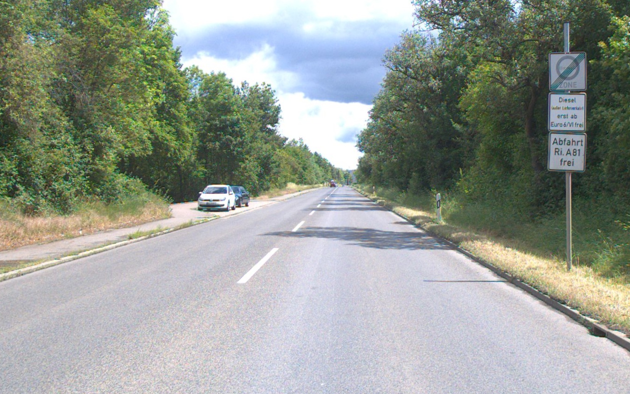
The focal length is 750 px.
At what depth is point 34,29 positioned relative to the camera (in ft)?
76.7

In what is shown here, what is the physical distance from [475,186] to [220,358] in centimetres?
2902

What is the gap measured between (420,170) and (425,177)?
929 millimetres

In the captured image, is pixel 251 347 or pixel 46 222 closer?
pixel 251 347

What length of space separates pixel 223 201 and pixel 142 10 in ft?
44.5

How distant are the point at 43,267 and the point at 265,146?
6418cm

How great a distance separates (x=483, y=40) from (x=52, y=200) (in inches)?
598

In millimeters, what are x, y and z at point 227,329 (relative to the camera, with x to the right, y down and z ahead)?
(-902, 1303, 7873)

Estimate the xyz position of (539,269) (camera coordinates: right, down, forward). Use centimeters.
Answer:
(351, 108, 1154)

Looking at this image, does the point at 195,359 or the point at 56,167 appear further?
the point at 56,167

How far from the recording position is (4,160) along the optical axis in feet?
75.1

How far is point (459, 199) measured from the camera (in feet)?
119

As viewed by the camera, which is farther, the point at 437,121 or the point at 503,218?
the point at 437,121

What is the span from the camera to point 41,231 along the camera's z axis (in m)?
21.5

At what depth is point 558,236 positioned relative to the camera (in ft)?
59.1

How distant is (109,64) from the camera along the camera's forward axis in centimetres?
3305

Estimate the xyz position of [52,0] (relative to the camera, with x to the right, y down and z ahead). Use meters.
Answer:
(-8.19, -5.87, 24.02)

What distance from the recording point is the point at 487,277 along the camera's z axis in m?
12.2

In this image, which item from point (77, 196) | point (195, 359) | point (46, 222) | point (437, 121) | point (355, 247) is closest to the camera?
point (195, 359)

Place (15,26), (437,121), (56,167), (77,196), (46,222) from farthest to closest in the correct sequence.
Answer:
1. (437,121)
2. (77,196)
3. (56,167)
4. (46,222)
5. (15,26)

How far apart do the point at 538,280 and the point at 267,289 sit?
3900 mm

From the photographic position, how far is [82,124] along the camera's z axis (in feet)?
96.6

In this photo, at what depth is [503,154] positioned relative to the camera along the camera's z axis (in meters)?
30.8
